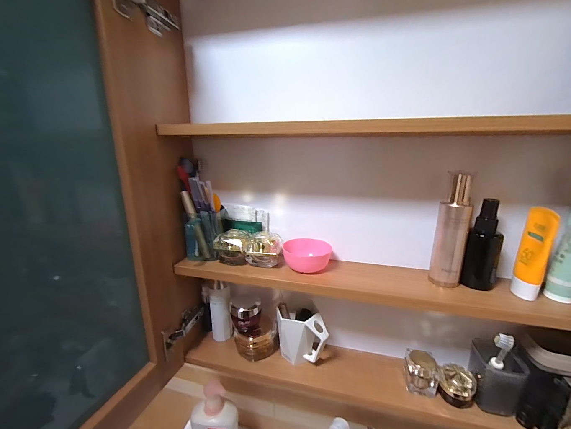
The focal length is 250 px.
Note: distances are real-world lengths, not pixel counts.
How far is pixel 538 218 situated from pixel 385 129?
10.07 inches

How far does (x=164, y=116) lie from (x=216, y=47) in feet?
0.53

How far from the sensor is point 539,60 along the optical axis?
0.34 m

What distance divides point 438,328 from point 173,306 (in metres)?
0.50

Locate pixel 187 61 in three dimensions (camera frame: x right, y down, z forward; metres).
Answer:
(-0.180, -0.281, 0.456)

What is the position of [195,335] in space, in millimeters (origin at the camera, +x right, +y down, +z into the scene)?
(-196, 263, 539)

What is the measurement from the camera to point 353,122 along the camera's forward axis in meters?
0.32

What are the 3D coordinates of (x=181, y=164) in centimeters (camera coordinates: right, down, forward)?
(-19.2, -9.2, 45.6)

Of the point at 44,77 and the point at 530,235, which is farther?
the point at 44,77

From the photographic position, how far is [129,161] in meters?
0.35

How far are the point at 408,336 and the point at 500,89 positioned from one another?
0.46 metres

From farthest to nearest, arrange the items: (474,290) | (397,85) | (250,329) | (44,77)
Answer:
(44,77)
(250,329)
(397,85)
(474,290)

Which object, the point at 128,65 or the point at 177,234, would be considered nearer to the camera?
the point at 128,65

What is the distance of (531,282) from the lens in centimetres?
34.7

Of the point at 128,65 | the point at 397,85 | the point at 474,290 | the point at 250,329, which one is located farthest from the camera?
the point at 250,329

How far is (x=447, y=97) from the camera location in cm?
42.1

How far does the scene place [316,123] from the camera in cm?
33.0

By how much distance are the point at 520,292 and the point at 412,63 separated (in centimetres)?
39.5

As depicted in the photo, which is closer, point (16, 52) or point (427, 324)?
point (427, 324)

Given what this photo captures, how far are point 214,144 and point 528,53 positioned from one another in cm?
49.9

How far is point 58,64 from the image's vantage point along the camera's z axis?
88.8 centimetres

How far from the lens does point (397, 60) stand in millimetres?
427

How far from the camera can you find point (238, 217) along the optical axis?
499 millimetres
